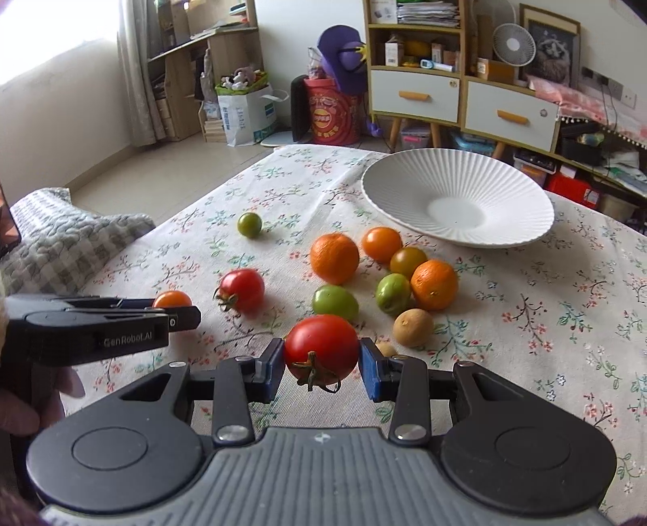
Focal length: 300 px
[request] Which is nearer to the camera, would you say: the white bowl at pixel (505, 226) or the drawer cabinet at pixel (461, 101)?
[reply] white bowl
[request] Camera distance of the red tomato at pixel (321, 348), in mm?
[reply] 123
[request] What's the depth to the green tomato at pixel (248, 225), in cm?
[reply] 31.1
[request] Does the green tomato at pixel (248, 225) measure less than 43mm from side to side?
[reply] yes
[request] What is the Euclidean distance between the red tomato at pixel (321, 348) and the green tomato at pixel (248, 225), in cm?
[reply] 22.0
